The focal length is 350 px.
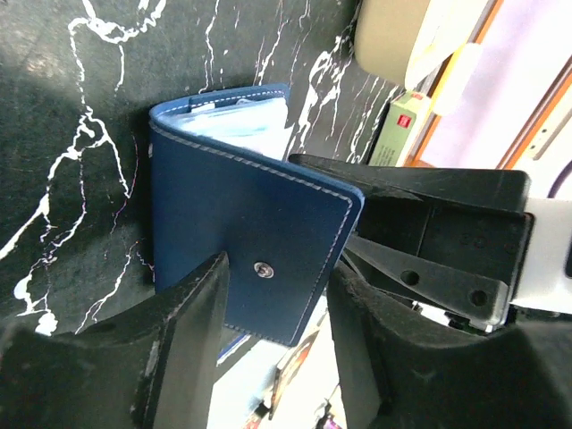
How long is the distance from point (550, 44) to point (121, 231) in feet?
2.38

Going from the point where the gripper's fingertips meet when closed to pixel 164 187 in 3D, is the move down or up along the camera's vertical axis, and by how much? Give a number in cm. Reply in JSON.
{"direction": "up", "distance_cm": 3.0}

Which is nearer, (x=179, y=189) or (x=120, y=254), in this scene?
(x=179, y=189)

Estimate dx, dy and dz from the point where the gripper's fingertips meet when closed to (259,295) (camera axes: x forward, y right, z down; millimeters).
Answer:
(4, -7, 15)

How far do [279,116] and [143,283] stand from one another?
0.354 ft

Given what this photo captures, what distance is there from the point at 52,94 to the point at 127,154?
34mm

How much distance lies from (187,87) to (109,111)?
3.3cm

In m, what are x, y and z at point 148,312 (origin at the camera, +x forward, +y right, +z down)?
(0.085, -0.032, 0.023)

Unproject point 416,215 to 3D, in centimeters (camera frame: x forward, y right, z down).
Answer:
(21.3, 8.3, -0.1)

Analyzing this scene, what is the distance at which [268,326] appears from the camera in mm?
163

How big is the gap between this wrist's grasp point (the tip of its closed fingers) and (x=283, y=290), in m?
0.01

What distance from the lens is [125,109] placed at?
11.7 centimetres

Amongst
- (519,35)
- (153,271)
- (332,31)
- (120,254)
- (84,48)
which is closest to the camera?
(84,48)

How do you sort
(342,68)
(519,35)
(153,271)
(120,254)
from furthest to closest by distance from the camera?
(519,35) > (342,68) > (153,271) > (120,254)

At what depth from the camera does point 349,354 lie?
97 mm

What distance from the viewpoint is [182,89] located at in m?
0.13

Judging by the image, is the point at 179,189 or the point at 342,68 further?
the point at 342,68

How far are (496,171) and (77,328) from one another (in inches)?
8.45

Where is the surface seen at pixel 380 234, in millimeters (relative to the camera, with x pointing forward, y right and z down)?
(226, 65, 11)

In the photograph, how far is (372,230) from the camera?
0.758 ft

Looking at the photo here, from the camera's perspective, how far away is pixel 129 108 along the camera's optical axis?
0.12 meters

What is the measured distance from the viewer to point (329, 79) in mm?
235

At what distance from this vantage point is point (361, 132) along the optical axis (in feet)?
1.19

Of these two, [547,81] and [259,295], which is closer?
[259,295]

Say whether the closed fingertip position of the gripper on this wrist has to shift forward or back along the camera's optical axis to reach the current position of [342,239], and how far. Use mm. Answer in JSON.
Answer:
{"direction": "back", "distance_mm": 25}

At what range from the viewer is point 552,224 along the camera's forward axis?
17.6cm

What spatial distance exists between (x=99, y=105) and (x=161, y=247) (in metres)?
0.07
